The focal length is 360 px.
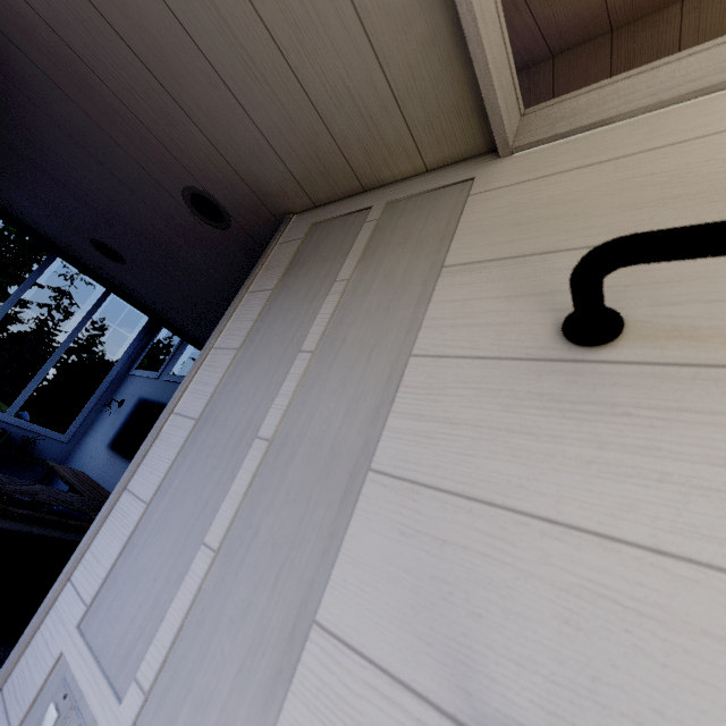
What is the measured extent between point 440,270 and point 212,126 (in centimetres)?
91

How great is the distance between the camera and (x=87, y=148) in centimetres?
146

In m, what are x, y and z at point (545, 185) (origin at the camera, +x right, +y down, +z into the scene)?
(0.37, -0.36, 0.73)

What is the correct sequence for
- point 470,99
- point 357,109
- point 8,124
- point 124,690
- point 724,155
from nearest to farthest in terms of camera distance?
point 724,155, point 124,690, point 470,99, point 357,109, point 8,124

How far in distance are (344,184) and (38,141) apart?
56.1 inches

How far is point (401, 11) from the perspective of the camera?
72cm

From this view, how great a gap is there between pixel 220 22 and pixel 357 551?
1181mm

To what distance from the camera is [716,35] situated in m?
1.44

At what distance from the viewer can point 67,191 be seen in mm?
1809

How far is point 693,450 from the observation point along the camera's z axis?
391 millimetres

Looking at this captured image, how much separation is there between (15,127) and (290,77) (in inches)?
56.1

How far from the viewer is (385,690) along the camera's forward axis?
1.38 feet

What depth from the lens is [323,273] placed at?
3.34 ft

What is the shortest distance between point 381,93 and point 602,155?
51 centimetres

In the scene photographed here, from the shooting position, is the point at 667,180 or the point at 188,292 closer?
the point at 667,180

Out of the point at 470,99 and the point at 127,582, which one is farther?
the point at 470,99

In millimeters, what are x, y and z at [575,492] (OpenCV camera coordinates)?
(250, 153, 427)

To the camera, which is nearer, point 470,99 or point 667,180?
point 667,180

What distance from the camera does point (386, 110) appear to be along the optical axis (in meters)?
0.90

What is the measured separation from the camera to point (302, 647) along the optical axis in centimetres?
50

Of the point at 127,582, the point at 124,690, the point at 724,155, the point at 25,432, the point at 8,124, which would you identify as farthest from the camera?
the point at 25,432

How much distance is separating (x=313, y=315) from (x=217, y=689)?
0.73 meters

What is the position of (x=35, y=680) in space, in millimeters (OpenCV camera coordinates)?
(-669, 648, 742)
